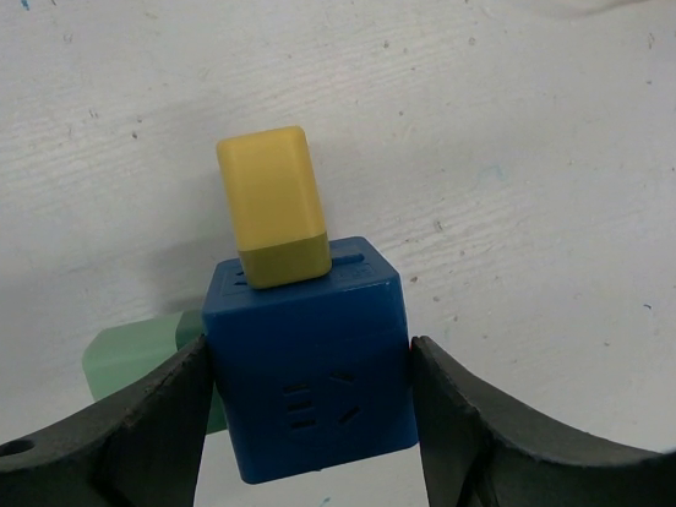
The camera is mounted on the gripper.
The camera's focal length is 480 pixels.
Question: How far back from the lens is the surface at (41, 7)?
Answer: 192 mm

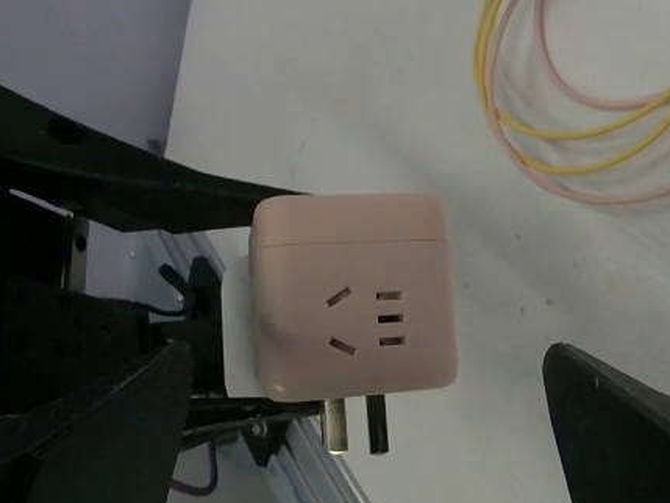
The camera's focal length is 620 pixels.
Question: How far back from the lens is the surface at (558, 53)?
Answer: 254 mm

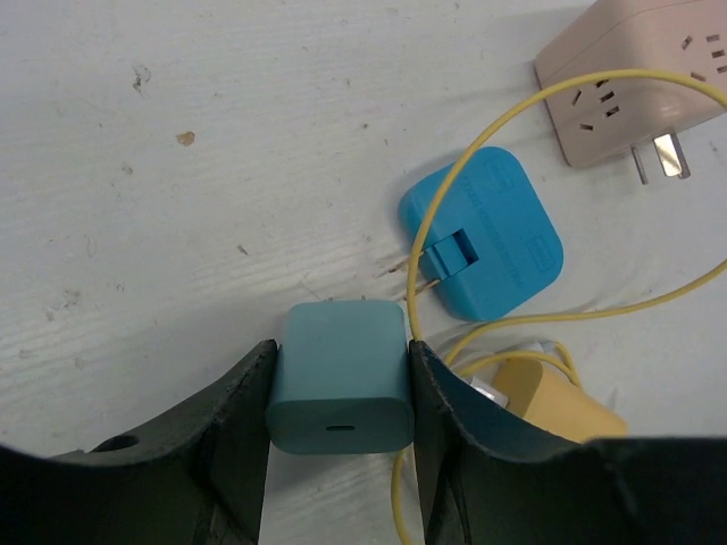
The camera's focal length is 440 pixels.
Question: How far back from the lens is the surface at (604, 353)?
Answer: 209 mm

